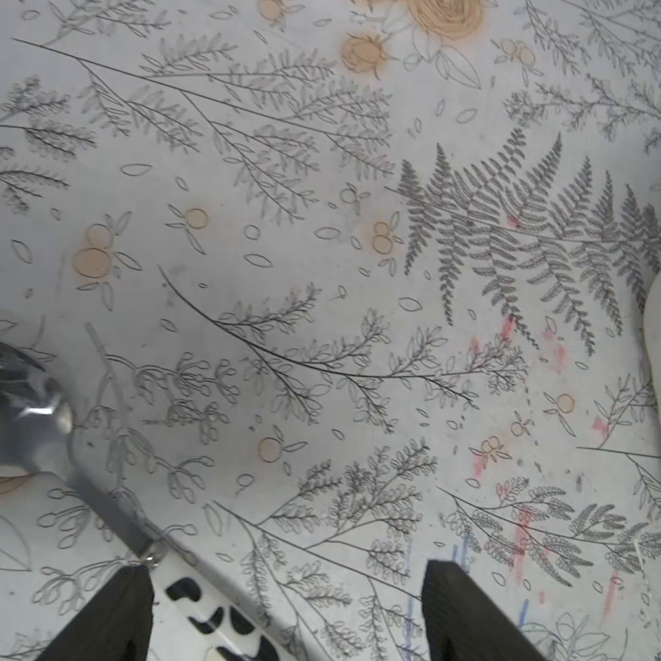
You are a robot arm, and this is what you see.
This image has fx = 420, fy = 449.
approach-axis distance from fingertips to the cow-patterned steel spoon at pixel [15, 420]:
4.4 centimetres
lateral move to align with the cow-patterned steel spoon at pixel [15, 420]:
left: 8.3 centimetres
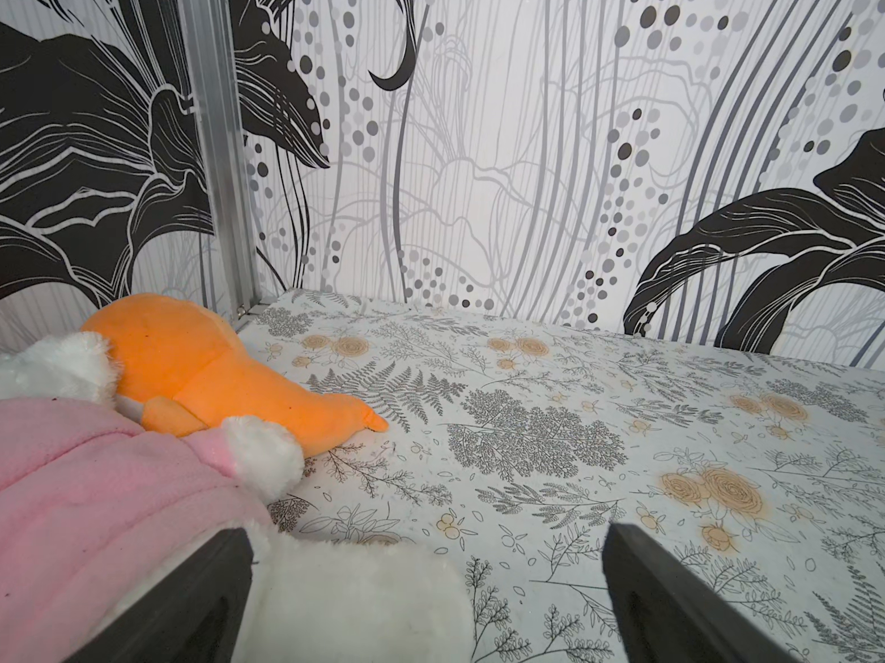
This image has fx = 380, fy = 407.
approach-axis distance from fingertips to the orange plush at pixel [223, 384]:
15.0 centimetres
lateral move to align with the orange plush at pixel [223, 384]:
left: 13.2 centimetres
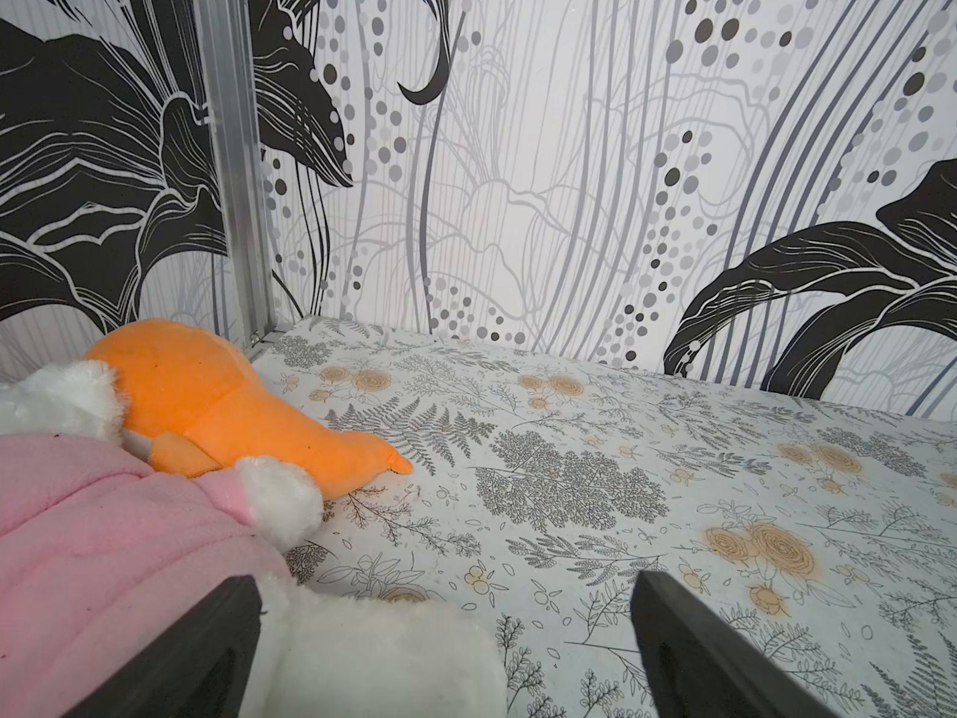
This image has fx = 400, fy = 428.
approach-axis distance from fingertips to the white-and-pink plush toy at pixel [13, 528]:
3.2 centimetres
lateral move to align with the orange plush at pixel [230, 404]:
left: 13.1 centimetres
